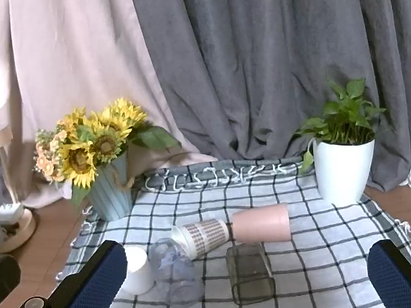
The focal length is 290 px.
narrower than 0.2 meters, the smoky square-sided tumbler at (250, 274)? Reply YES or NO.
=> YES
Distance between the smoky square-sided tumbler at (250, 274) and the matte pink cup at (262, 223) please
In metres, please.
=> 0.102 meters
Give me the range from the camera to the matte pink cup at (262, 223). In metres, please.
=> 0.533 meters
